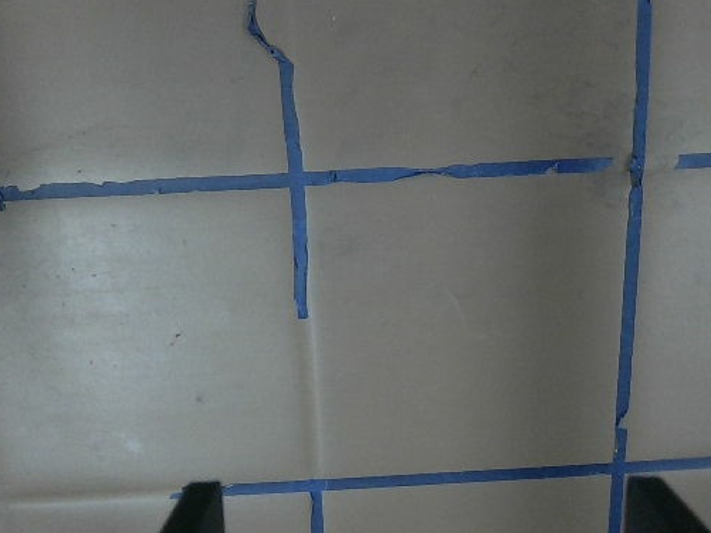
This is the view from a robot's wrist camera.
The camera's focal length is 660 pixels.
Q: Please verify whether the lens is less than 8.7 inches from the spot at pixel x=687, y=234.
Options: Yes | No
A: No
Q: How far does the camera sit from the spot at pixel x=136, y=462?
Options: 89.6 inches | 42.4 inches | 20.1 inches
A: 20.1 inches
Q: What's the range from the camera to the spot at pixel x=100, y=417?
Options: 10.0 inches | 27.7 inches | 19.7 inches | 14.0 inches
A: 19.7 inches
